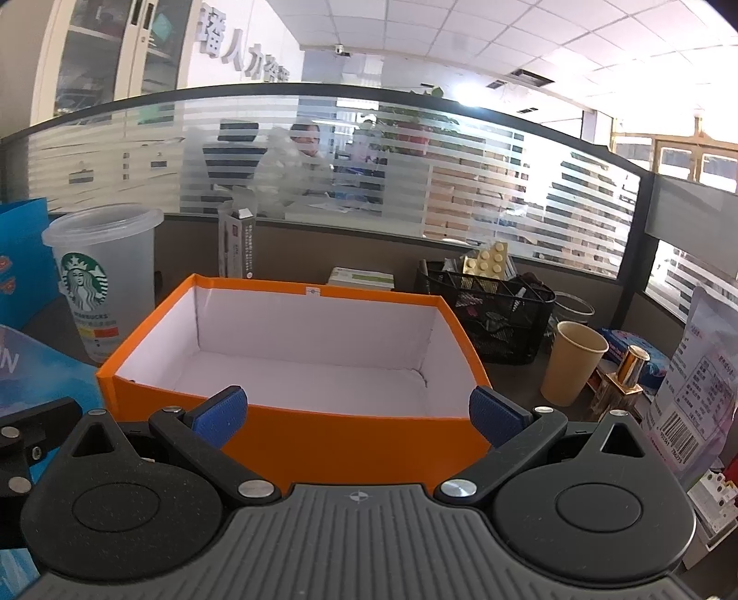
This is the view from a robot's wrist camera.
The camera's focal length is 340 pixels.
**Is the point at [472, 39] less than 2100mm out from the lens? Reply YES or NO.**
NO

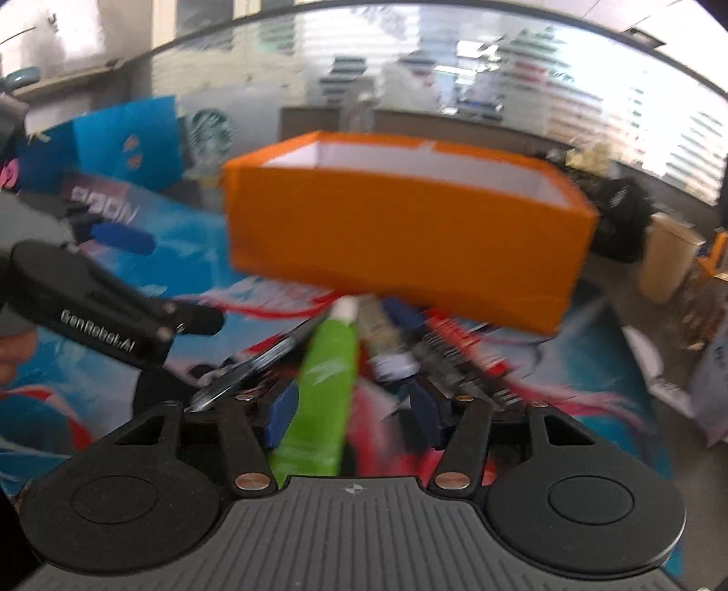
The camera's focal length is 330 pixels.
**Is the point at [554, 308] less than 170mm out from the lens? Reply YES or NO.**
NO

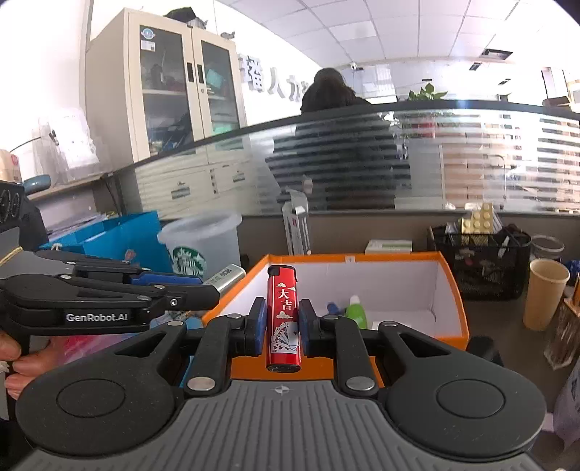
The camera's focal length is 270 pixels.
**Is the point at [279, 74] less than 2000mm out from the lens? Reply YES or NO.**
NO

